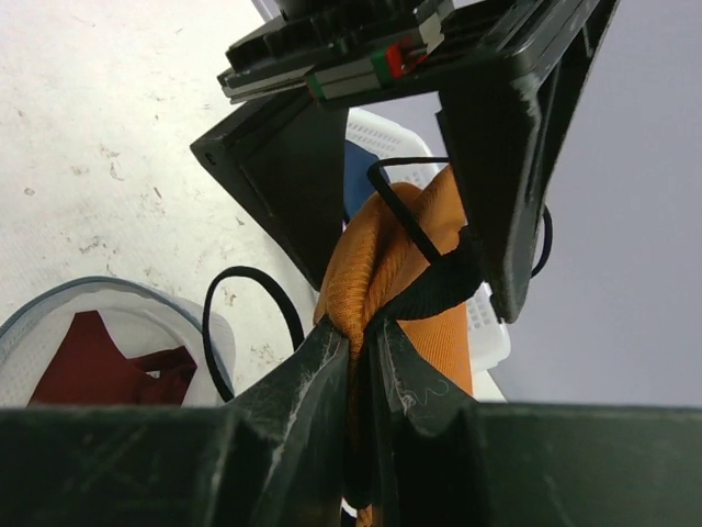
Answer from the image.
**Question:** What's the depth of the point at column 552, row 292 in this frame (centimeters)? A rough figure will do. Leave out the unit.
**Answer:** 69

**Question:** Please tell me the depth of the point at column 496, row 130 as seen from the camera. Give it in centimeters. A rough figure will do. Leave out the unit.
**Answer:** 11

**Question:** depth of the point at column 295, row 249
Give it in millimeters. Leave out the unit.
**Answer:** 190

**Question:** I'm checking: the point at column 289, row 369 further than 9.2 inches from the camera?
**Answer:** No

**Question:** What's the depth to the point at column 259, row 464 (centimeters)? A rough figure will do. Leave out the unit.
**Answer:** 5

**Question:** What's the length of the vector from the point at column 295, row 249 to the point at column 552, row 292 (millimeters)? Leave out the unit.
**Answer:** 598

